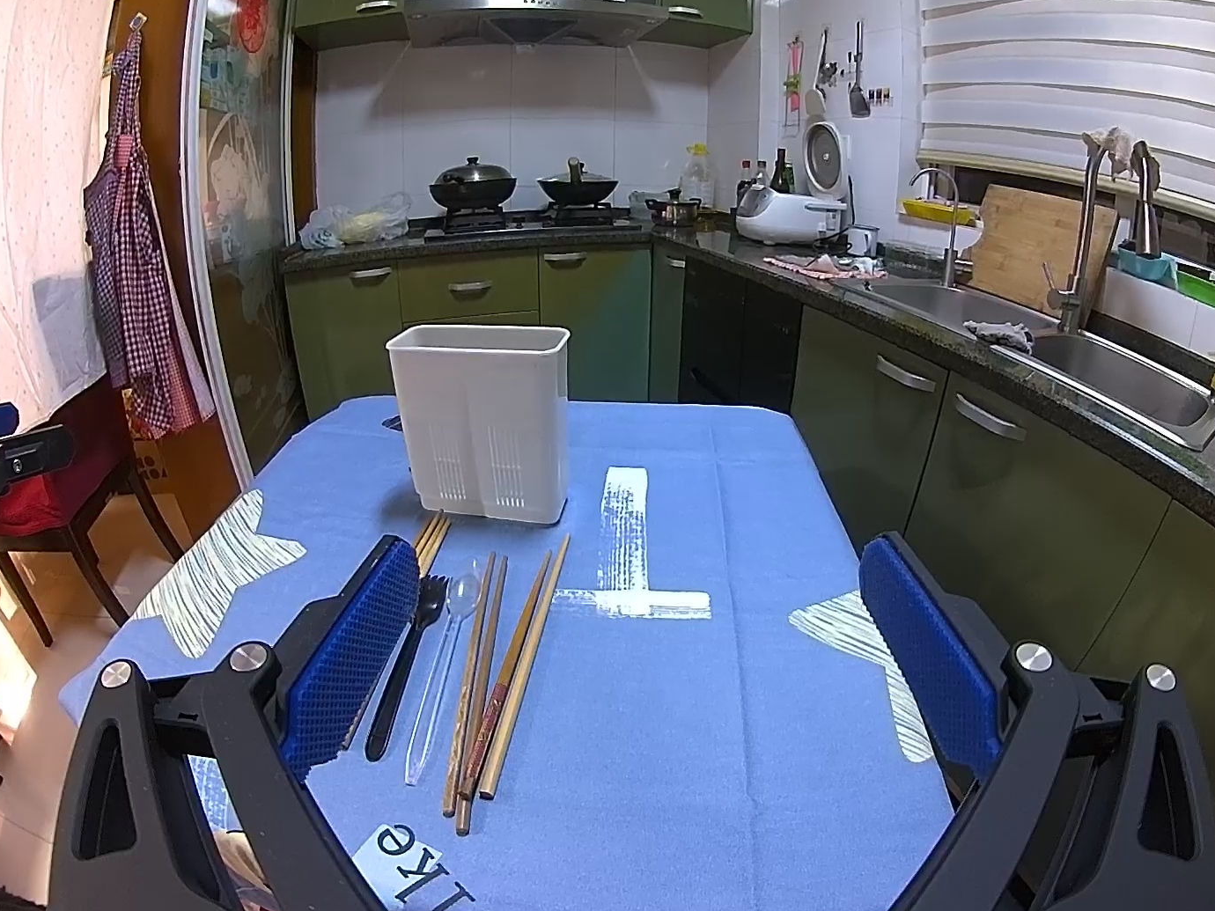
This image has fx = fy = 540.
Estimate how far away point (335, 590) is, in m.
0.358
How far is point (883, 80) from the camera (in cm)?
135.7
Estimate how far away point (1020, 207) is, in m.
1.019
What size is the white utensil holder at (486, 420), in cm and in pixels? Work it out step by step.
Physical size ≈ 16.7 cm
Opposite edges: (475, 516), (478, 325)
Size in pixels = √((478 - 475)² + (516 - 325)²) = 191 px
